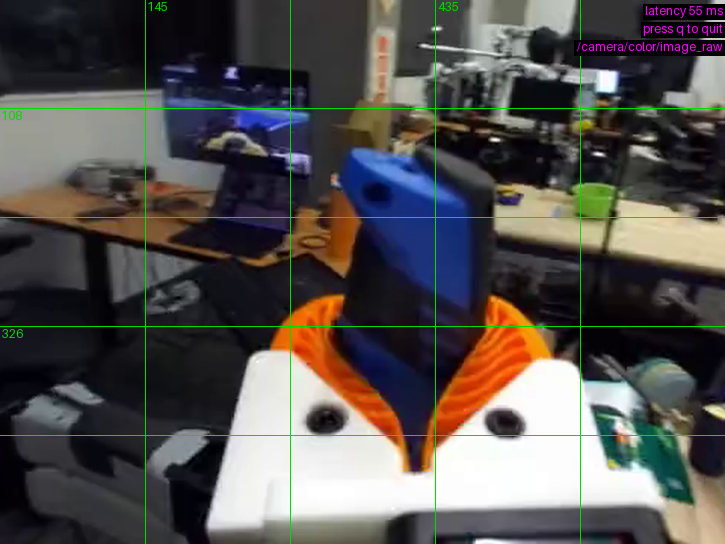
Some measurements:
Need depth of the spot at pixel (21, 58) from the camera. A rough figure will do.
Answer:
219 centimetres
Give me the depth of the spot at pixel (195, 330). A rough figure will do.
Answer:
275 centimetres
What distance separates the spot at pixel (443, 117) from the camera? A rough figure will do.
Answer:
483 centimetres
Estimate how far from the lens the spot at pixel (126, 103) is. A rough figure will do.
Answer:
262 centimetres
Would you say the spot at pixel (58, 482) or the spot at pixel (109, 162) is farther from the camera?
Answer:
the spot at pixel (109, 162)
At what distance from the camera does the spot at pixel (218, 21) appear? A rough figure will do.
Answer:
307 centimetres
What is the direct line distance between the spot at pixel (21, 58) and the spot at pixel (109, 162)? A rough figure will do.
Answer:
48 centimetres
